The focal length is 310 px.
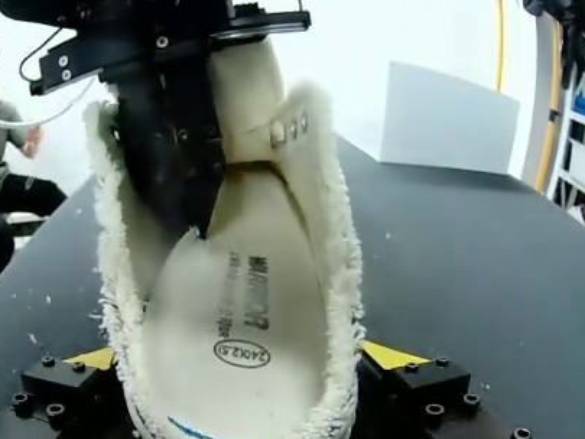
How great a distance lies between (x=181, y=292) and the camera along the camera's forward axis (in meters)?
0.110

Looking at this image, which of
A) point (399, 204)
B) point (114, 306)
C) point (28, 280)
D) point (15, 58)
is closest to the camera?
point (114, 306)

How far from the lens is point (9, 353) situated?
90 millimetres

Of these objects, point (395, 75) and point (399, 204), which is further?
point (395, 75)

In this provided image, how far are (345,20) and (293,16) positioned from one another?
1.639 metres

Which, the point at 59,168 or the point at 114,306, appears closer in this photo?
the point at 114,306

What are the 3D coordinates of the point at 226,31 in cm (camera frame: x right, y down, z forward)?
(-2.4, -7.8, 10.7)

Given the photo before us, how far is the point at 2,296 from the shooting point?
0.397ft

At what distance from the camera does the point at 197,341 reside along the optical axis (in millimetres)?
90

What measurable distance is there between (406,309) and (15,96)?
1.988 metres

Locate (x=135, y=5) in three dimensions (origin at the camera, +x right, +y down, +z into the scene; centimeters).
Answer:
(-5.7, -8.7, 8.6)

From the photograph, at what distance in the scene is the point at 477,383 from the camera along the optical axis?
108 millimetres

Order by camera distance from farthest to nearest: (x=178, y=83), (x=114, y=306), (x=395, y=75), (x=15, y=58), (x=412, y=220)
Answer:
1. (x=15, y=58)
2. (x=395, y=75)
3. (x=412, y=220)
4. (x=178, y=83)
5. (x=114, y=306)

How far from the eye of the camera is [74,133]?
133.1 cm

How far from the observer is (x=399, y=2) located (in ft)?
4.432

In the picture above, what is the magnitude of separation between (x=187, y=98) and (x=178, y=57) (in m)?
0.019

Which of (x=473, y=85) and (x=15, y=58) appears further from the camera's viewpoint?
(x=15, y=58)

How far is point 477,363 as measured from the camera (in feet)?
0.388

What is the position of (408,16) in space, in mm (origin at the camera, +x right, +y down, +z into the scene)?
(711, -1171, 1397)

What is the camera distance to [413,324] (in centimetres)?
14.4

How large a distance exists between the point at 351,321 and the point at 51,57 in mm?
162

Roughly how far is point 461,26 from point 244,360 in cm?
218.1

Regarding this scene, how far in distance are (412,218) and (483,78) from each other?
2.064 metres
